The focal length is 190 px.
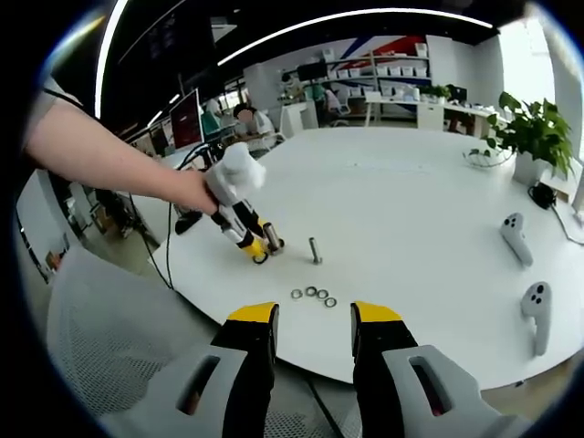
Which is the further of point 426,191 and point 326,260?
point 426,191

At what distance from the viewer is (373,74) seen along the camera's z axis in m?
3.982

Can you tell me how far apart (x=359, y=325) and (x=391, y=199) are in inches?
16.49

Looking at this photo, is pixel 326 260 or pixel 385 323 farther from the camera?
pixel 326 260

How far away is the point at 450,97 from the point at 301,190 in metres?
3.635

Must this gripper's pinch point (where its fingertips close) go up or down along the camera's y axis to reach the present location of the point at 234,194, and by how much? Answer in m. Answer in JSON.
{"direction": "up", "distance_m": 0.090}

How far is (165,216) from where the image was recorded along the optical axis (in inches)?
69.66

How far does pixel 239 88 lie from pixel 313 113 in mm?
2781

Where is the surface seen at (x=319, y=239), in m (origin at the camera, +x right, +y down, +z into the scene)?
(0.026, 0.041, 0.389)

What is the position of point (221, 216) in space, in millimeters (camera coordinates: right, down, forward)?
(-132, -4, 278)

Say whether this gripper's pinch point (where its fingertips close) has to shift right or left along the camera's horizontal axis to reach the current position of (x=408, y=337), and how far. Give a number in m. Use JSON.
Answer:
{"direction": "right", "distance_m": 0.034}

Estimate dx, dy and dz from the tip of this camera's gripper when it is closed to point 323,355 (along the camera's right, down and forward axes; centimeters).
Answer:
(1.0, 12.6, 8.3)

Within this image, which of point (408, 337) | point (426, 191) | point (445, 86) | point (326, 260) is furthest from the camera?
point (445, 86)

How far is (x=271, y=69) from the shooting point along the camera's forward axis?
4.433m

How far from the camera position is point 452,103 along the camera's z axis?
2.235 m

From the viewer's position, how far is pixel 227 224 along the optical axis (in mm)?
287

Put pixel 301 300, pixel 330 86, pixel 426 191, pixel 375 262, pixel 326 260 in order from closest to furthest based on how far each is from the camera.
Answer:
pixel 301 300 < pixel 375 262 < pixel 326 260 < pixel 426 191 < pixel 330 86

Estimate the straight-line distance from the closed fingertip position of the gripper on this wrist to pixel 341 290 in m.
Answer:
0.176

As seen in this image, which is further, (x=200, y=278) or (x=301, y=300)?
(x=200, y=278)

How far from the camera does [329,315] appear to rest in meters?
0.258

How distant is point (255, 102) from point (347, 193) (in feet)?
18.851

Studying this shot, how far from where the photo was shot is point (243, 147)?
24.0cm

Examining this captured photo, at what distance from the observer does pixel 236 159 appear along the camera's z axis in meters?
0.233

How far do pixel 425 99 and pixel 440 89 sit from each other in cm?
36.1

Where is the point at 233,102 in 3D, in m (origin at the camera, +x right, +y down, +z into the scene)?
(-2.249, -3.553, 4.789)

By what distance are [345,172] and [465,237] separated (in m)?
0.409

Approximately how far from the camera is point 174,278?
0.372 metres
